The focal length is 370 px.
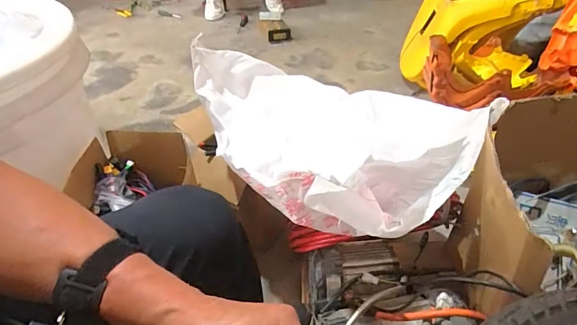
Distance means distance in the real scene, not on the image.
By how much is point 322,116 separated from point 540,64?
1.049m

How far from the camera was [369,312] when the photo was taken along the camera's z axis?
55.0 centimetres

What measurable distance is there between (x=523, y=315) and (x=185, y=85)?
146.7 centimetres

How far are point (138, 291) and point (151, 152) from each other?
0.521m

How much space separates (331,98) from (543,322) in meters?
0.426

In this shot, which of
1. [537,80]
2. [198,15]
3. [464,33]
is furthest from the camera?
[198,15]

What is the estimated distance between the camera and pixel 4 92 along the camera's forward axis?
1.970ft

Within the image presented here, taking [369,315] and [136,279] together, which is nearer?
[136,279]

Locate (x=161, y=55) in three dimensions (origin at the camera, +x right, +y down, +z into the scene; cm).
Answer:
(-56.3, -47.9, 175.6)

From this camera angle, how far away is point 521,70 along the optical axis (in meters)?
1.207

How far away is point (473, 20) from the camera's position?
1.271 m

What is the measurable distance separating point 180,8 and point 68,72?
1.540m

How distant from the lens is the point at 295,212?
24.03 inches

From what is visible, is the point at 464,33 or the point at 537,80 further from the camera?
the point at 464,33

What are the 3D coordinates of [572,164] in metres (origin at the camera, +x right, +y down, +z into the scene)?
(0.556, 0.004, 0.659)

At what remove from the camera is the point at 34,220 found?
0.312 metres

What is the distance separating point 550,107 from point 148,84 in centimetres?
146.8

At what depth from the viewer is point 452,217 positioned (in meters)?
0.763

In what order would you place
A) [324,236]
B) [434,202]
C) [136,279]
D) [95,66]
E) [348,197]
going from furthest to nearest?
[95,66] → [324,236] → [348,197] → [434,202] → [136,279]

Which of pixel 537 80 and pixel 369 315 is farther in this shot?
pixel 537 80

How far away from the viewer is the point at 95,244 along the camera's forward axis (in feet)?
1.041

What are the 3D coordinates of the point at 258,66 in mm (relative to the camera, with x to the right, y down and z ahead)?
(-54, -184, 724)

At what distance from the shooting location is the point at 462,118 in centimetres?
57.8
